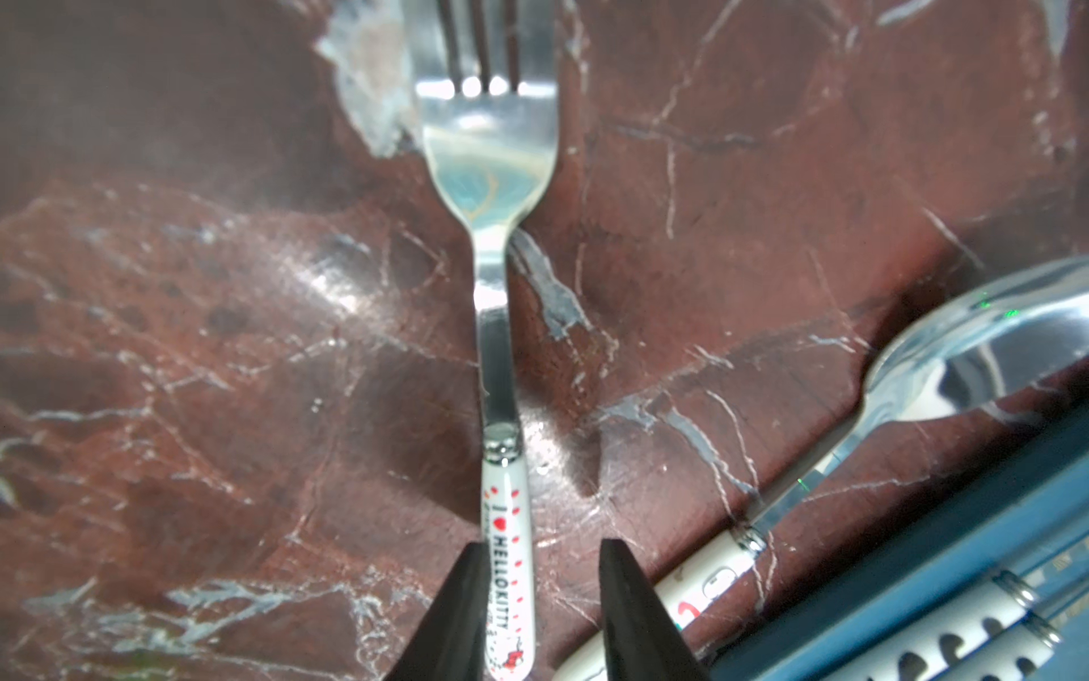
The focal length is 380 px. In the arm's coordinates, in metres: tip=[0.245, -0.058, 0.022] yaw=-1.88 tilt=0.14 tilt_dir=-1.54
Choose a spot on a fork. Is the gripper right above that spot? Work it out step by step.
Fork: pixel (485, 97)
Where the gripper would land: (538, 518)
Error right in the image ≈ -0.008 m
Error up in the image ≈ 0.093 m
Image right, in the arm's axes = (cos(yaw), sin(yaw)) = (cos(-1.88), sin(-1.88)) = (-0.304, -0.953)
Image up, in the arm's axes = (-sin(yaw), cos(yaw)) = (0.953, -0.304)
Move = error right × image right + error up × image up = -0.008 × (-0.304, -0.953) + 0.093 × (0.953, -0.304) = (0.091, -0.021) m
New position = tip + move = (0.245, -0.058) + (0.091, -0.021) = (0.336, -0.079) m
Length of the move = √(0.091² + (-0.021)²) = 0.093 m
Lined up (within 0.02 m)? 0.093 ≥ 0.02, so no
